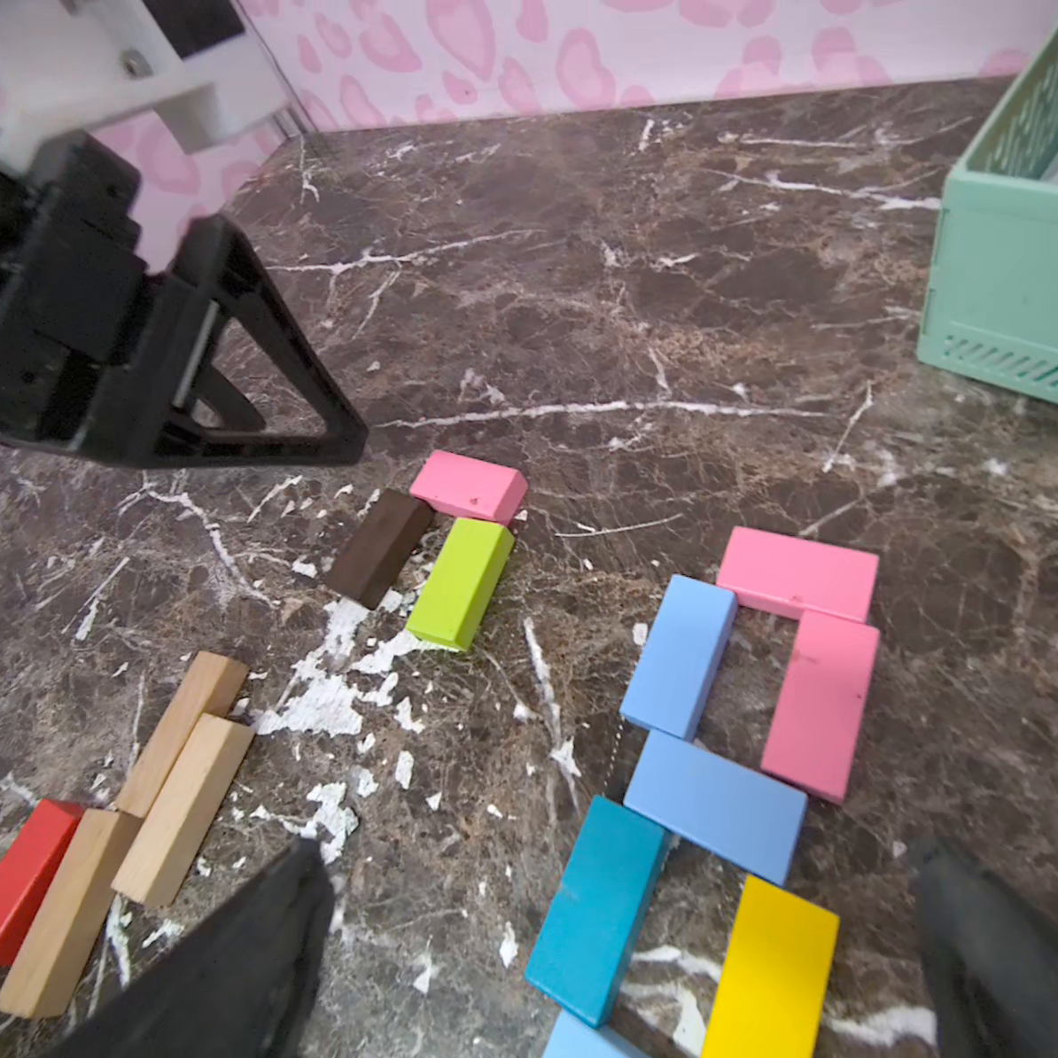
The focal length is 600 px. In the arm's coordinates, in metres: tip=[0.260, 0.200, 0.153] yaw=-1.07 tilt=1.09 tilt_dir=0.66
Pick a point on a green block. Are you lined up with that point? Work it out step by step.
Green block: at (456, 595)
Spot straight below the gripper: (727, 928)
Offset right in the picture ~ -0.118 m
Offset up in the picture ~ 0.128 m
Picture right, in the arm's axes = (cos(yaw), sin(yaw)) = (cos(-1.07), sin(-1.07)) = (0.480, -0.877)
Picture up, in the arm's axes = (-sin(yaw), cos(yaw)) = (0.877, 0.480)
Move = offset right * picture right + offset up * picture up = -0.118 * (0.480, -0.877) + 0.128 * (0.877, 0.480) = (0.056, 0.165) m
New position = tip + move = (0.260, 0.200) + (0.056, 0.165) = (0.316, 0.365) m
Length of the move = sqrt(0.056**2 + 0.165**2) = 0.174 m
Lined up (within 0.02 m)? 0.174 >= 0.02, so no
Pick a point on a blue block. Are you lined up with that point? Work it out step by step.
Blue block: at (668, 688)
Spot straight below the gripper: (727, 928)
Offset right in the picture ~ -0.016 m
Offset up in the picture ~ 0.076 m
Picture right, in the arm's axes = (cos(yaw), sin(yaw)) = (cos(-1.07), sin(-1.07)) = (0.480, -0.877)
Picture up, in the arm's axes = (-sin(yaw), cos(yaw)) = (0.877, 0.480)
Move = offset right * picture right + offset up * picture up = -0.016 * (0.480, -0.877) + 0.076 * (0.877, 0.480) = (0.059, 0.051) m
New position = tip + move = (0.260, 0.200) + (0.059, 0.051) = (0.319, 0.251) m
Length of the move = sqrt(0.059**2 + 0.051**2) = 0.078 m
Lined up (within 0.02 m)? 0.078 >= 0.02, so no
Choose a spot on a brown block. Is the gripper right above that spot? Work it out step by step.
Brown block: at (213, 677)
Spot straight below the gripper: (727, 928)
Offset right in the picture ~ -0.254 m
Offset up in the picture ~ 0.103 m
Picture right, in the arm's axes = (cos(yaw), sin(yaw)) = (cos(-1.07), sin(-1.07)) = (0.480, -0.877)
Picture up, in the arm's axes = (-sin(yaw), cos(yaw)) = (0.877, 0.480)
Move = offset right * picture right + offset up * picture up = -0.254 * (0.480, -0.877) + 0.103 * (0.877, 0.480) = (-0.032, 0.272) m
New position = tip + move = (0.260, 0.200) + (-0.032, 0.272) = (0.228, 0.472) m
Length of the move = sqrt((-0.032)**2 + 0.272**2) = 0.274 m
Lined up (within 0.02 m)? 0.274 >= 0.02, so no
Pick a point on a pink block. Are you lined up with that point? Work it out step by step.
Pink block: at (828, 677)
Spot straight below the gripper: (727, 928)
Offset right in the picture ~ 0.045 m
Offset up in the picture ~ 0.074 m
Picture right, in the arm's axes = (cos(yaw), sin(yaw)) = (cos(-1.07), sin(-1.07)) = (0.480, -0.877)
Picture up, in the arm's axes = (-sin(yaw), cos(yaw)) = (0.877, 0.480)
Move = offset right * picture right + offset up * picture up = 0.045 * (0.480, -0.877) + 0.074 * (0.877, 0.480) = (0.086, -0.004) m
New position = tip + move = (0.260, 0.200) + (0.086, -0.004) = (0.346, 0.196) m
Length of the move = sqrt(0.086**2 + (-0.004)**2) = 0.086 m
Lined up (within 0.02 m)? 0.086 >= 0.02, so no
